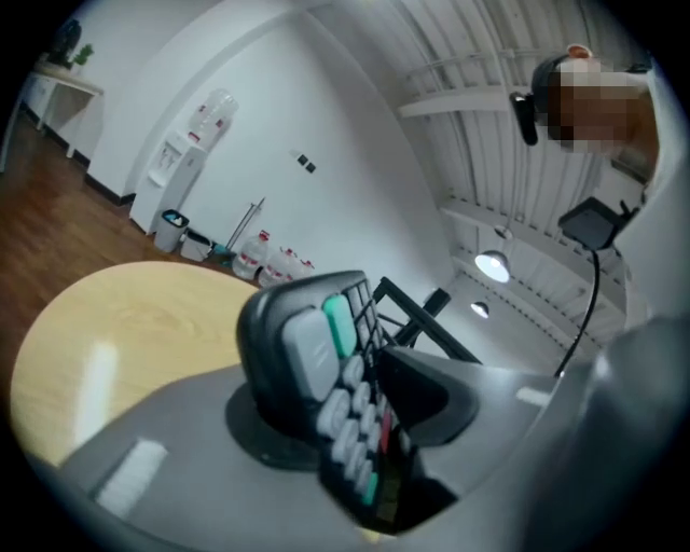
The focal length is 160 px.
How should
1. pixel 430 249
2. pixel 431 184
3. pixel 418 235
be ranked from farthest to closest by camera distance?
pixel 430 249 > pixel 418 235 > pixel 431 184

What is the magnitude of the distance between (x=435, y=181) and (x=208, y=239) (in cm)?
305.6

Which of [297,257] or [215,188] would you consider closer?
[215,188]

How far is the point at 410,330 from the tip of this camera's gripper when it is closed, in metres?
1.61

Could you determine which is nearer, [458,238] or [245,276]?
[245,276]

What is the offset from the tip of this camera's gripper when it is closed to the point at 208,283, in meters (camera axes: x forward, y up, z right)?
(0.176, 0.030, -0.293)

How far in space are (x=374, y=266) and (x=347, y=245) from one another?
69.8 cm

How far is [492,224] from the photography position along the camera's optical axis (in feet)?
5.82

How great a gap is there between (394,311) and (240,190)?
3363 mm

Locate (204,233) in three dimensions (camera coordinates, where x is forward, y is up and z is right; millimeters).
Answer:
(1279, 377, -1357)

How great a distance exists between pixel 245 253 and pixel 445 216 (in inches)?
130.64

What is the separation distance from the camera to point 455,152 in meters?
1.57

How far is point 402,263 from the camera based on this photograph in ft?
9.60

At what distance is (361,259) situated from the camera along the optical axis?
240.4cm

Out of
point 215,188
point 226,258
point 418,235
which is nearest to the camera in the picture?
point 215,188

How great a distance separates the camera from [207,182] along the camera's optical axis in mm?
1075

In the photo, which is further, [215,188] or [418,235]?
[418,235]

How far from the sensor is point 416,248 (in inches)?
112.84

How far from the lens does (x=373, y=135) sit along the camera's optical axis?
1.49m

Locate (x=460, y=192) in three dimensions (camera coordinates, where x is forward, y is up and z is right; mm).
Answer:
(2121, 1282, 1891)

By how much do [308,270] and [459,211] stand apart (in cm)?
248.8

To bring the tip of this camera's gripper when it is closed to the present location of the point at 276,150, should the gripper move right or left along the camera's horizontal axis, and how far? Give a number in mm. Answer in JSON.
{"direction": "left", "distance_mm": 621}

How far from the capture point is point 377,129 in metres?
1.47

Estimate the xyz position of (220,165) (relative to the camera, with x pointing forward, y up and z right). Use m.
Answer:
(1.057, 0.927, -1.066)

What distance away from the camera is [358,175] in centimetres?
170.6

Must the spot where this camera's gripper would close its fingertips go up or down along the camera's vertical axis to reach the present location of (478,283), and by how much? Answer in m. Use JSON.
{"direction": "down", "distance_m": 0.284}

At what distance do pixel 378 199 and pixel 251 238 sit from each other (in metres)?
1.59
